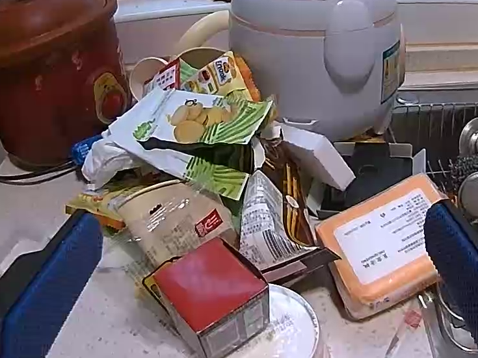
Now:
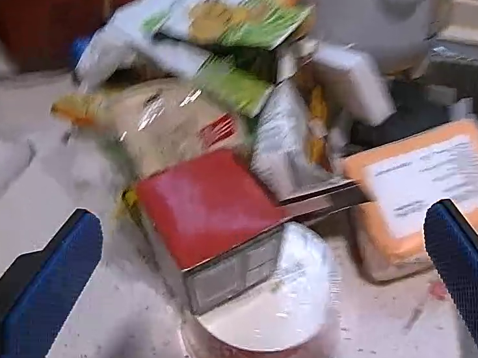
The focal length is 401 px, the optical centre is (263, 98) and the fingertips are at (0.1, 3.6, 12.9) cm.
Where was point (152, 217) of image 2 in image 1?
[168, 295]
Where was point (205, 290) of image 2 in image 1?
[215, 344]
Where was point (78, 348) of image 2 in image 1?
out of view
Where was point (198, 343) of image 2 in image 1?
out of view
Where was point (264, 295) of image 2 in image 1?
[261, 343]
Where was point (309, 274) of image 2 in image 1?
[295, 323]
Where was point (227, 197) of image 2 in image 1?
[224, 271]
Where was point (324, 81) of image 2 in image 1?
[294, 158]
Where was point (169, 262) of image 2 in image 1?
[185, 327]
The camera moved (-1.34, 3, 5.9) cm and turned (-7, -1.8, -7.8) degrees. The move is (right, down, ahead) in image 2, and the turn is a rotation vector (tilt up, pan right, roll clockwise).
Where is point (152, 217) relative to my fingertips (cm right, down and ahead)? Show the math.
Match in image 1: (168, 295)
Lens distortion: too large to triangulate
Estimated depth ≈ 15.3 cm
Right of the camera ≈ -4.5 cm
Down from the camera ≈ 4.8 cm
Offset = (right, down, depth) − fingertips = (-4.5, 4.8, 15.3) − (0.1, 3.6, 12.9) = (-4.6, 1.2, 2.4) cm
Between the fingers? no
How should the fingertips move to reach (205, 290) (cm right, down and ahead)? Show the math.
Match in image 1: (215, 344)
Lens distortion: too large to triangulate
Estimated depth ≈ 15.4 cm
Right of the camera ≈ -2.4 cm
Down from the camera ≈ 8.1 cm
Offset = (right, down, depth) − fingertips = (-2.4, 8.1, 15.4) − (0.1, 3.6, 12.9) = (-2.5, 4.5, 2.5) cm
Between the fingers? no
